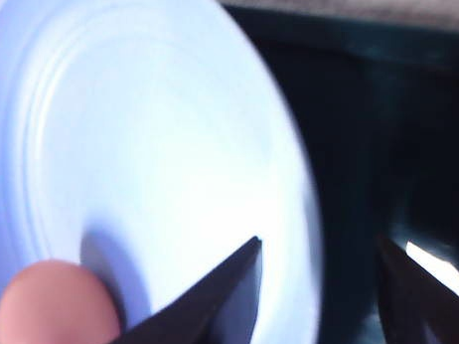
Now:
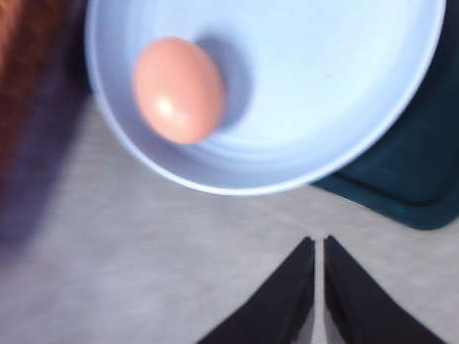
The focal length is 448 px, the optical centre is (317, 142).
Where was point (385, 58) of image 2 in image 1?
[267, 276]
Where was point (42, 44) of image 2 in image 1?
out of view
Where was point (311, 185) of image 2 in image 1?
out of view
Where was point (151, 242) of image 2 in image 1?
out of view
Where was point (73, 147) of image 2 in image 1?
hidden
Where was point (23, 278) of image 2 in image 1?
out of view
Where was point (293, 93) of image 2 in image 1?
hidden
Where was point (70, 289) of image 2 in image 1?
out of view
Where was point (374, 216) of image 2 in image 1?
out of view
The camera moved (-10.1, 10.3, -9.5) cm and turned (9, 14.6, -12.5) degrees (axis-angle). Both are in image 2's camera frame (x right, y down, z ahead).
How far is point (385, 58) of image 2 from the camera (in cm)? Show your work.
Same point in image 1: (267, 276)
Lens distortion: small
With the camera's turn undone = (267, 276) rotated by (-9, -14.6, 12.5) degrees = (97, 341)
Shift in x = 97 − 385 = -288 px
Pixels from centre = 97 − 317 = -220 px
Depth = (focal length × move right − pixels from centre × move ahead) / shift = (448 × (-10.1) − (-220) × (-9.5)) / (-288) = (-4524.8 − 2090) / (-288) = -6614.8 / (-288) = 23.0 cm
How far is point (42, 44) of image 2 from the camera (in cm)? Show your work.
Same point in image 1: out of view, so can't triangulate
Depth ≈ 29.2 cm
